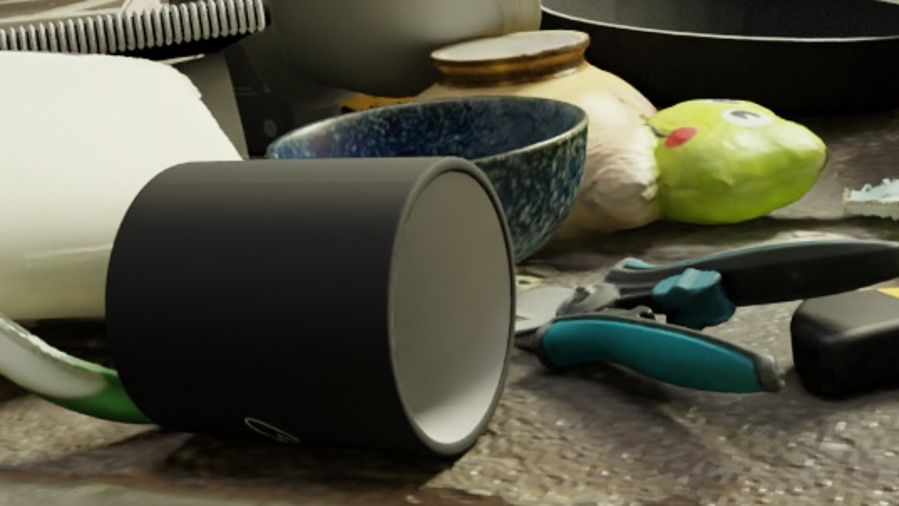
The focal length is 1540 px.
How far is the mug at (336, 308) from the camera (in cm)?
43.7
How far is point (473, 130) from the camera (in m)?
0.52
